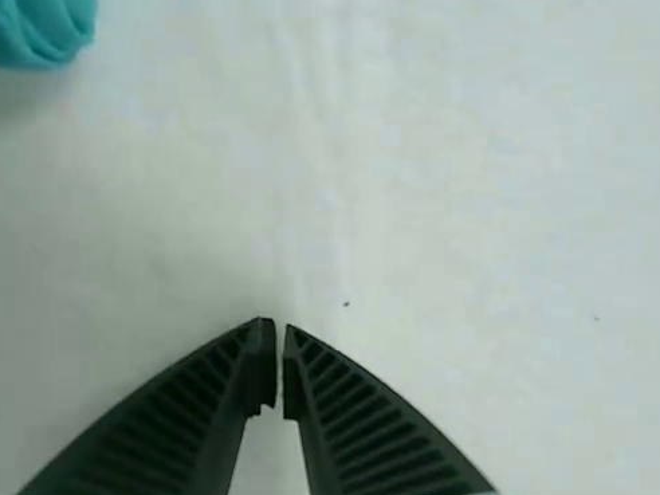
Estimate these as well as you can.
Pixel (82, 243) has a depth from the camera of 126mm.
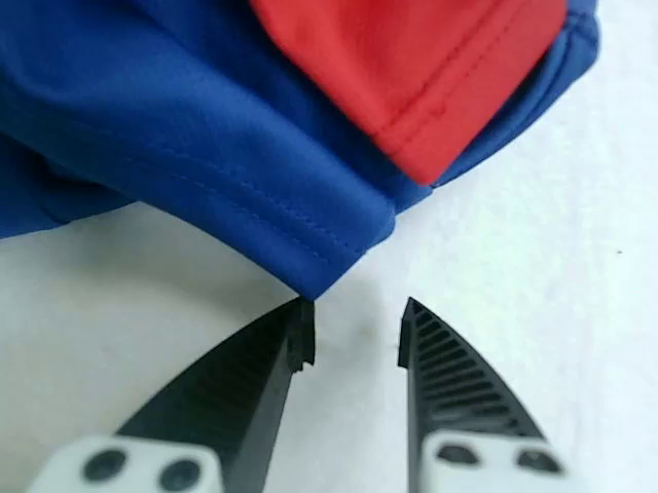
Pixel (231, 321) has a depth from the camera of 134mm.
